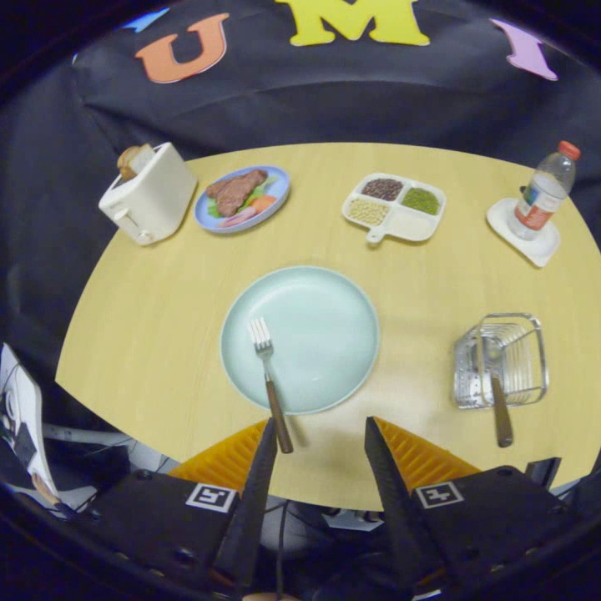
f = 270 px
With pixel columns counted from the left edge, is the centre column minus the plastic bottle located at x=536, y=203's column negative or positive?
Answer:
negative
Would the white divided tray located at x=398, y=222 be on the right or left hand side of a person facing the camera head-on?
Answer:
left
